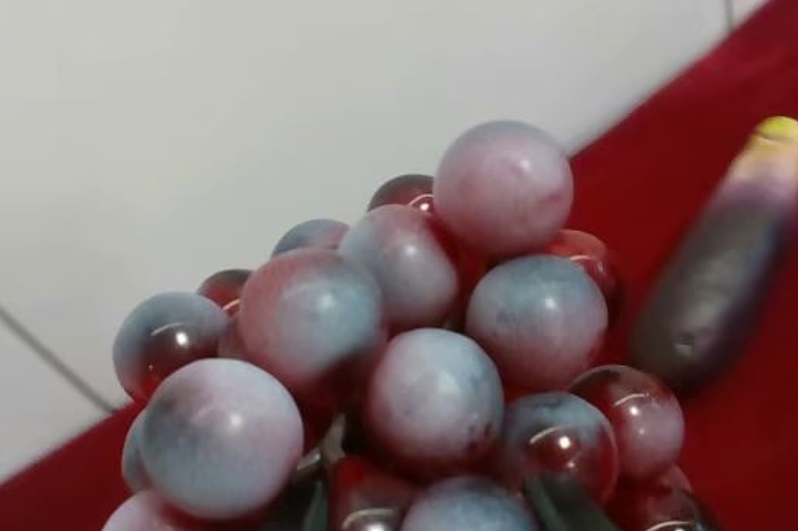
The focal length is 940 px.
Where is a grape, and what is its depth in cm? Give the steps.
Pixel: (428, 401)
Opposite edges: (420, 475), (451, 333)
Apparent size = sqrt((451 - 420)^2 + (475 - 333)^2) = 145 px
Actual size: about 1.7 cm
Distance from the camera = focal length * actual size / apparent size = 940 * 1.7 / 145 = 11.0 cm
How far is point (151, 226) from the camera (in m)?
0.442
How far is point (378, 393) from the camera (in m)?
0.110
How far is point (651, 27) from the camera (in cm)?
50.4
